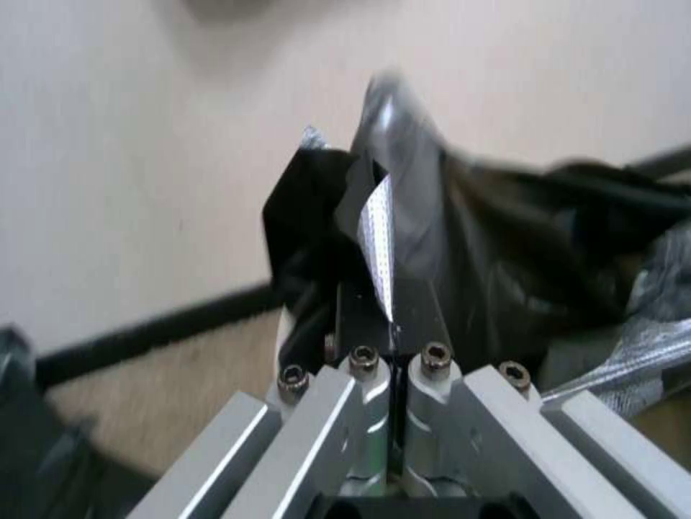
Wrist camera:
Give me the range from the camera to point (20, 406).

Around 0.501 m.

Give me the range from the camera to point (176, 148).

Around 0.470 m.

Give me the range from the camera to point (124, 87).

Around 0.420 m.

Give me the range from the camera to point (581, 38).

Around 0.561 m.

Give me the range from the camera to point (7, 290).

Around 0.494 m.

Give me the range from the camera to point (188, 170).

Around 0.489 m.

